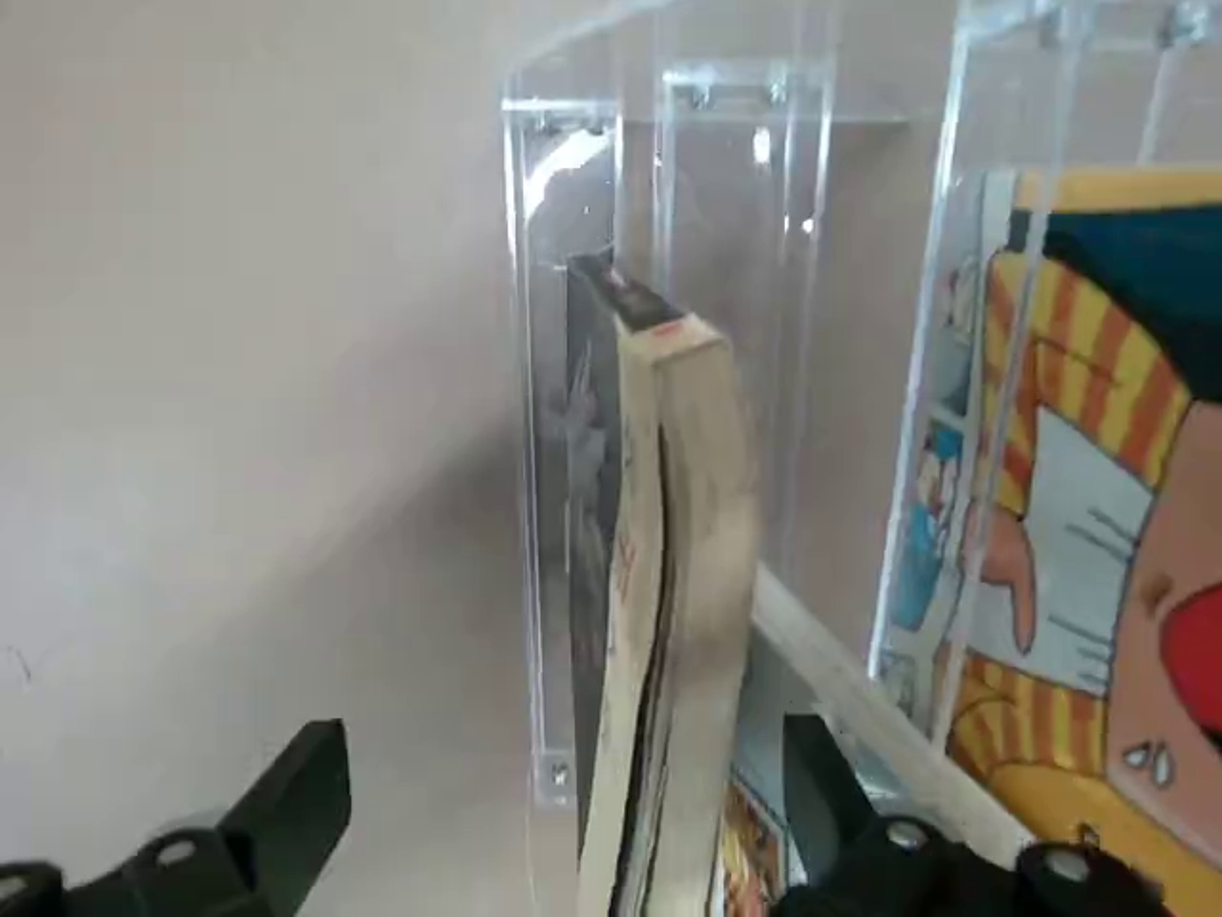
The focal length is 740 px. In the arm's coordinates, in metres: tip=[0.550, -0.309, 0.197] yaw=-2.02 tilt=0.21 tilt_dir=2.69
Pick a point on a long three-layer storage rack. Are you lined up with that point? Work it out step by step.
Long three-layer storage rack: at (545, 383)
Going straight down, the gripper lands at: (585, 571)
Gap right in the picture ≈ -0.021 m
Gap up in the picture ≈ 0.031 m
Picture right, in the arm's axes = (cos(yaw), sin(yaw)) = (cos(-2.02), sin(-2.02)) = (-0.434, -0.901)
Picture up, in the arm's axes = (-sin(yaw), cos(yaw)) = (0.901, -0.434)
Move = gap right · picture right + gap up · picture up = -0.021 · (-0.434, -0.901) + 0.031 · (0.901, -0.434) = (0.037, 0.005) m
Target = tip + move = (0.550, -0.309) + (0.037, 0.005) = (0.587, -0.304) m
Distance to move = √(0.037² + 0.005²) = 0.037 m
Lined up (within 0.02 m)? 0.037 ≥ 0.02, so no
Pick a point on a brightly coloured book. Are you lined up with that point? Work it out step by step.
Brightly coloured book: at (1089, 480)
Going straight down, the gripper lands at: (585, 571)
Gap right in the picture ≈ 0.085 m
Gap up in the picture ≈ 0.060 m
Picture right, in the arm's axes = (cos(yaw), sin(yaw)) = (cos(-2.02), sin(-2.02)) = (-0.434, -0.901)
Picture up, in the arm's axes = (-sin(yaw), cos(yaw)) = (0.901, -0.434)
Move = gap right · picture right + gap up · picture up = 0.085 · (-0.434, -0.901) + 0.060 · (0.901, -0.434) = (0.017, -0.103) m
Target = tip + move = (0.550, -0.309) + (0.017, -0.103) = (0.567, -0.412) m
Distance to move = √(0.017² + (-0.103)²) = 0.104 m
Lined up (within 0.02 m)? 0.104 ≥ 0.02, so no
